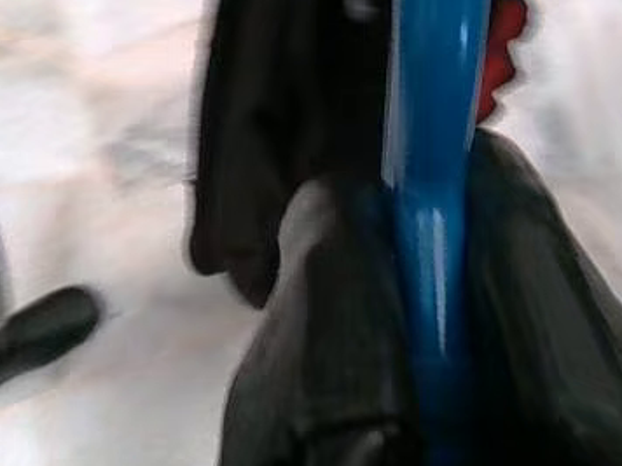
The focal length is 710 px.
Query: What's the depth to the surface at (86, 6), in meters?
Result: 0.932 m
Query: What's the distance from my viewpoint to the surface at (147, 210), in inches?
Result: 33.2 in
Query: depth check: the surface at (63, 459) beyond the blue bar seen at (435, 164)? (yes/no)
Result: Yes
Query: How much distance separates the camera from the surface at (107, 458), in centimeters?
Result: 75.0 cm
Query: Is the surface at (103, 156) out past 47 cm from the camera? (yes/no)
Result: Yes
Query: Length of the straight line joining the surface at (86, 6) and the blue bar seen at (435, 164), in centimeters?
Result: 95.8 cm
